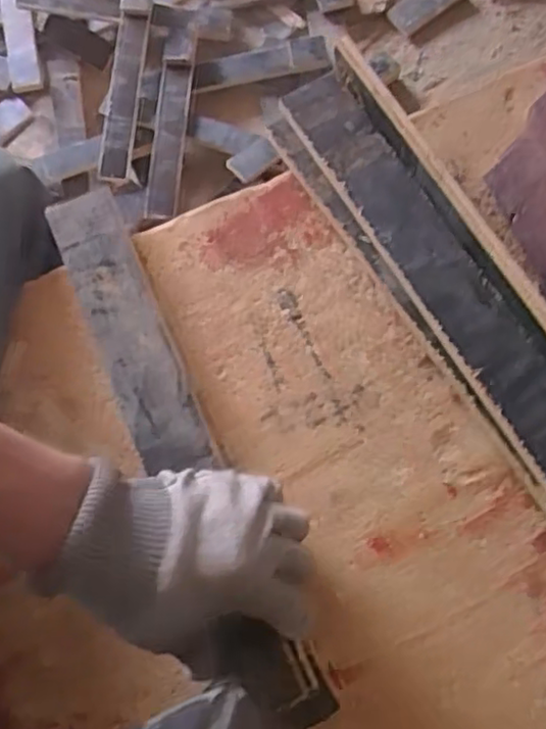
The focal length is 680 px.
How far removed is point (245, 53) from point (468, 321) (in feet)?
3.366

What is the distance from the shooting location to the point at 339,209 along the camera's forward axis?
0.491m

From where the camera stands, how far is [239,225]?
516 mm

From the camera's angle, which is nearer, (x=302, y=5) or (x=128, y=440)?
(x=128, y=440)

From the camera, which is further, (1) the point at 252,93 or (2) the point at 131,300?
(1) the point at 252,93

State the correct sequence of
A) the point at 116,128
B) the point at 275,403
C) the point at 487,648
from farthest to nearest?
the point at 116,128
the point at 275,403
the point at 487,648

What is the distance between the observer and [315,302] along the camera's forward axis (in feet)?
1.603

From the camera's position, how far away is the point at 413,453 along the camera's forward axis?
45.6cm

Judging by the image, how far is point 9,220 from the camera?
52.7 cm

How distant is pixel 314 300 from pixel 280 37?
3.230ft

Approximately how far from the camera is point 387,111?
1.547 ft

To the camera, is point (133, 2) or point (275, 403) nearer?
point (275, 403)

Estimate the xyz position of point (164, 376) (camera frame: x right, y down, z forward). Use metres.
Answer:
(-0.073, 0.008, 0.471)

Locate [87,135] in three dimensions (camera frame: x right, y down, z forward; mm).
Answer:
(-333, -414, 1259)

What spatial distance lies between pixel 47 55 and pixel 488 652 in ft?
4.216

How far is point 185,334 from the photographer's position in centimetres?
49.7

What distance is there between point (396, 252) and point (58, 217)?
0.822 feet

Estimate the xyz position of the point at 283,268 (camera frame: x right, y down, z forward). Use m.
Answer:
(0.008, -0.071, 0.502)

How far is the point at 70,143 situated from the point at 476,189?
3.134 ft

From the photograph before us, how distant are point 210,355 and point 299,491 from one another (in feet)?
0.379

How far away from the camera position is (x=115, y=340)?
1.579 ft

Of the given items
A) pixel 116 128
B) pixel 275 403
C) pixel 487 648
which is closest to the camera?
pixel 487 648

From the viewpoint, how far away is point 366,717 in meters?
0.420
